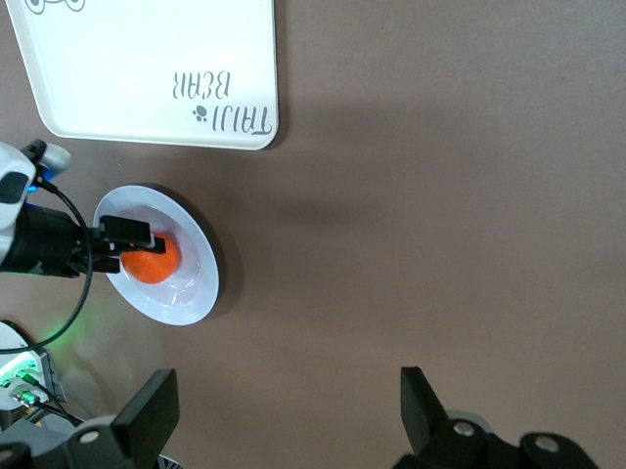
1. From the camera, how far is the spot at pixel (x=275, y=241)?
The spot at pixel (x=275, y=241) sits about 19.3 in away.
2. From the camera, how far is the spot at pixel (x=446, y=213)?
The spot at pixel (x=446, y=213) sits about 15.6 in away.
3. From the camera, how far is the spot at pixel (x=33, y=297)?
The spot at pixel (x=33, y=297) sits about 29.8 in away.
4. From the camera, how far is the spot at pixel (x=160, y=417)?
The spot at pixel (x=160, y=417) sits about 5.2 in away.
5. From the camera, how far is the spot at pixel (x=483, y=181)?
The spot at pixel (x=483, y=181) sits about 14.6 in away.
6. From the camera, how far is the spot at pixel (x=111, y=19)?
The spot at pixel (x=111, y=19) sits about 17.8 in away.
